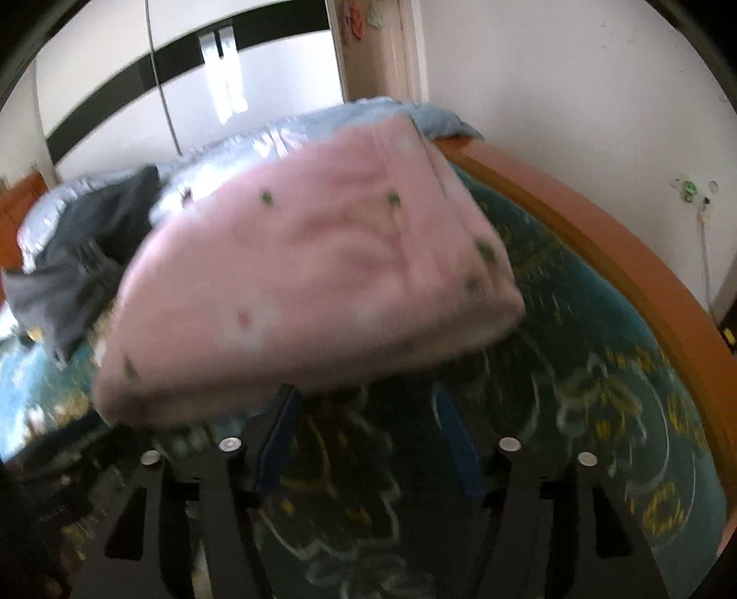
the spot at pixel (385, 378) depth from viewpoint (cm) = 18.0
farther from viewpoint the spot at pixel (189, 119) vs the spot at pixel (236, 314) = spot at pixel (189, 119)
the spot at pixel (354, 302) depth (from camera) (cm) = 15.1
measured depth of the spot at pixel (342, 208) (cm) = 18.8
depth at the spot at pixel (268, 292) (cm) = 15.1
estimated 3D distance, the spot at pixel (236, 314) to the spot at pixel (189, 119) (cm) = 179.9
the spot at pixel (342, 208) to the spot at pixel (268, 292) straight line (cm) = 8.1
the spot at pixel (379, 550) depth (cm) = 10.9
